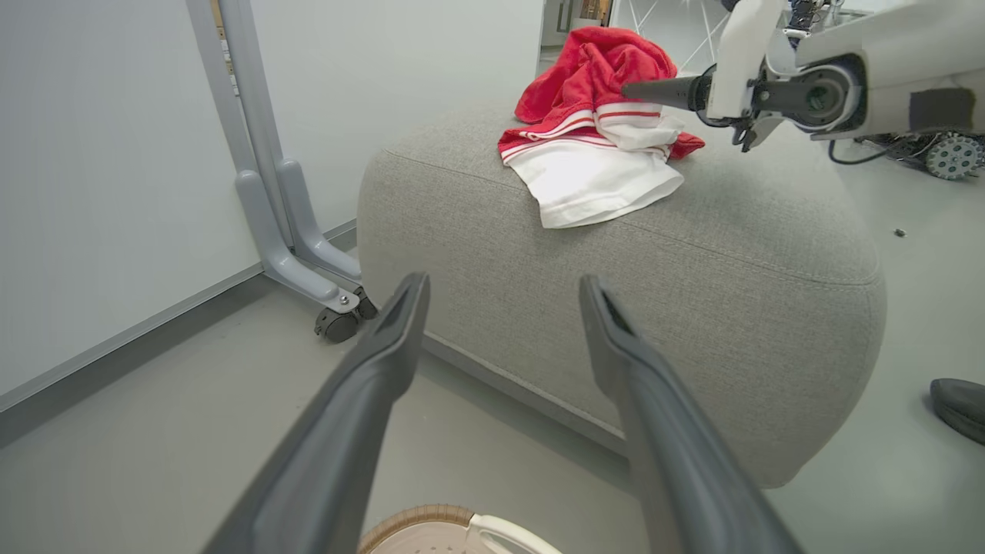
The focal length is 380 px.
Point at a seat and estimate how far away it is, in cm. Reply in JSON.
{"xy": [692, 254], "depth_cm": 30.2}
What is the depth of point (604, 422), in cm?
39.5
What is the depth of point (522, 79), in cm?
123.9
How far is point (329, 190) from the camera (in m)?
0.722
